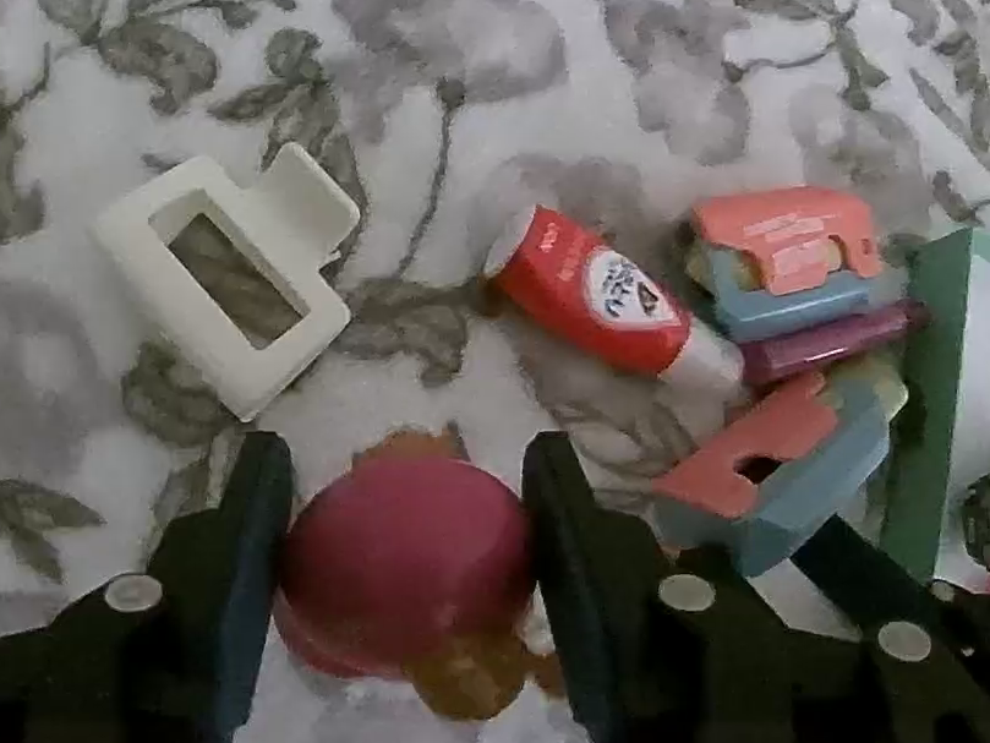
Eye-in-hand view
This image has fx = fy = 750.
Question: If the red tube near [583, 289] started tipping sideways toward the white clip, which side of the red tube, right or left as the camera sees it, would need a brace?
Answer: left

Question: If a detector's box for the white clip landed squarely on the red tube, is the box displaced to the left or right of where it belongs?
Answer: right

